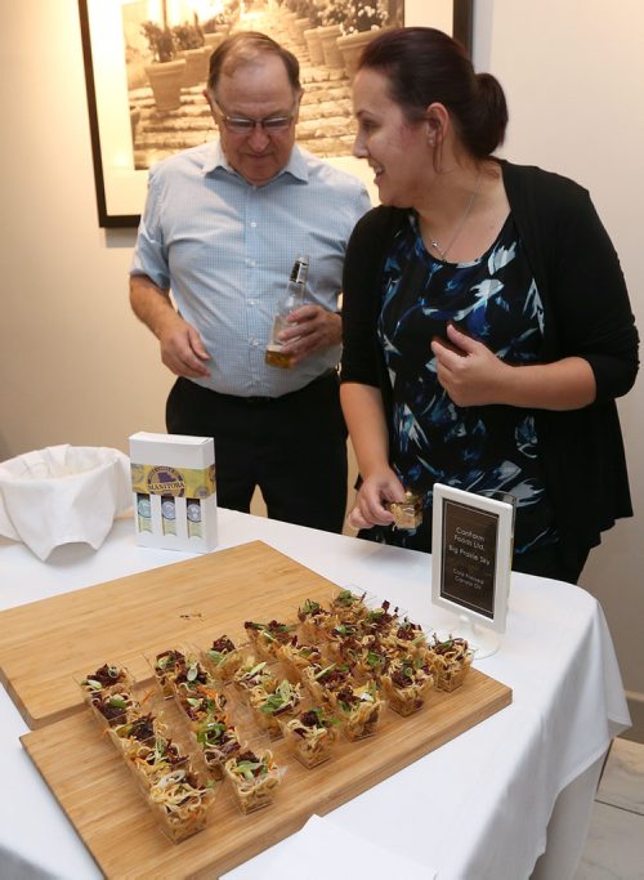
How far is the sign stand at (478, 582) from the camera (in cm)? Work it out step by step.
Endpoints: (479, 494), (475, 659)
True span ~ 22.5 cm
Span in the image = sqrt((479 - 475)**2 + (659 - 494)**2) = 165 px
Focal length ~ 780 px
Depth = focal length * true span / span in the image = 780 * 22.5 / 165 = 106.4 cm
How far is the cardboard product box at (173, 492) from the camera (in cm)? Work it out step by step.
Endpoints: (171, 434), (171, 551)
True span ~ 21.0 cm
Span in the image = 551 - 434 = 117 px
Depth = focal length * true span / span in the image = 780 * 21.0 / 117 = 140.0 cm
